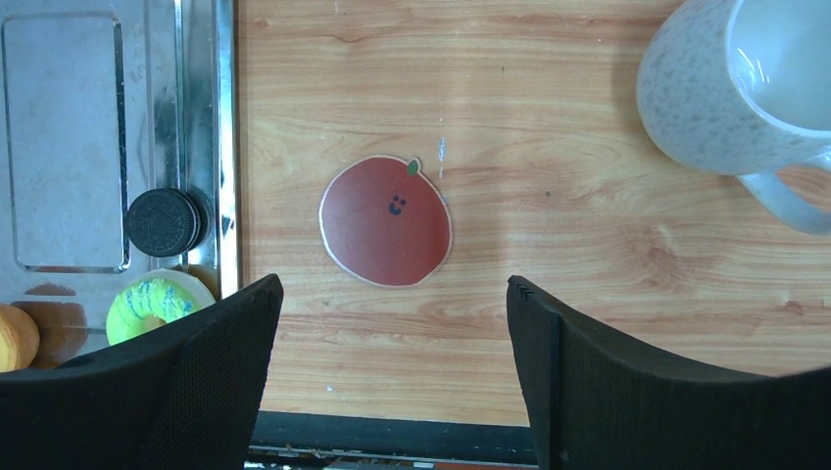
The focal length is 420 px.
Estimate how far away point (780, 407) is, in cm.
4.4
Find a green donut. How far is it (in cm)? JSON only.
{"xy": [152, 304], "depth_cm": 25.8}
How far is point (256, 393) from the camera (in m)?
0.122
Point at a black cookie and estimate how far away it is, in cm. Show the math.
Location: (163, 221)
Endpoints: (127, 222), (200, 222)
Apparent size = 200 - 127 = 73 px
Actual size ≈ 4.9 cm
Distance from the camera = focal length * actual size / apparent size = 420 * 4.9 / 73 = 28.2 cm
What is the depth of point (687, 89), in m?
0.187
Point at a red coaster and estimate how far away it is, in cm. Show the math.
Location: (385, 221)
Endpoints: (349, 167), (420, 282)
Apparent size = sqrt((420 - 349)^2 + (282 - 167)^2) = 135 px
Actual size ≈ 8.7 cm
Distance from the camera = focal length * actual size / apparent size = 420 * 8.7 / 135 = 27.1 cm
